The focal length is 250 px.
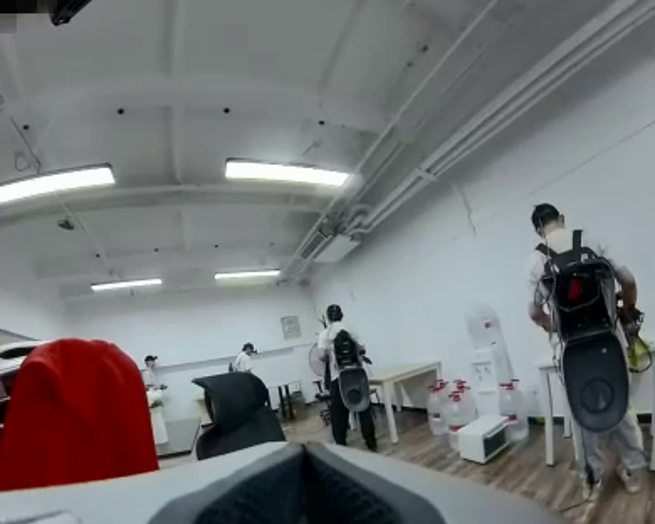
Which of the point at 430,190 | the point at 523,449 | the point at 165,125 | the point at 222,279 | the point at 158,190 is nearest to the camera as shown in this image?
the point at 523,449

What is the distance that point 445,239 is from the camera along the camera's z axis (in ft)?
10.41

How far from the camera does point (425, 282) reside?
3.44 metres

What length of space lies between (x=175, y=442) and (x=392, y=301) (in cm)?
352.6

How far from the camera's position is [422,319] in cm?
344.0

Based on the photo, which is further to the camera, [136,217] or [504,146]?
[136,217]

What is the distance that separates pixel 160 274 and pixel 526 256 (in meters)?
6.14

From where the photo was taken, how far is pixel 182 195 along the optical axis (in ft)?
10.62

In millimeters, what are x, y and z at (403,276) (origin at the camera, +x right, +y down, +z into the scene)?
(1160, 195, 3816)

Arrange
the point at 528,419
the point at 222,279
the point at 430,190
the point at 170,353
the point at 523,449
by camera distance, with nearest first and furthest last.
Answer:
1. the point at 523,449
2. the point at 528,419
3. the point at 430,190
4. the point at 170,353
5. the point at 222,279

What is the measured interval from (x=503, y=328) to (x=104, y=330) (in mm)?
6977

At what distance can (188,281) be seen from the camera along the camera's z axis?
5.19m

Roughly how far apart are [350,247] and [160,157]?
3304 mm

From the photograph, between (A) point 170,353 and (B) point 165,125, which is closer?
(B) point 165,125

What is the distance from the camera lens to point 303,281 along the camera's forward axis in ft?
22.41

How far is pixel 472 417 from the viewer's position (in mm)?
1999

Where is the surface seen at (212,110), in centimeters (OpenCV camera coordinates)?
(-118.9, -170.1, 249.3)

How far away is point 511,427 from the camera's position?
5.697 ft

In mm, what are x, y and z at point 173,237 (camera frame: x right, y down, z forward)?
(-2693, -523, 4089)

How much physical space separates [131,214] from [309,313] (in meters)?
4.66

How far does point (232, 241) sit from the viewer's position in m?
4.75

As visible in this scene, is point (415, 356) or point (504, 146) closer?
point (504, 146)

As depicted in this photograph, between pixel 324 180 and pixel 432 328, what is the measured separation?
233.3cm
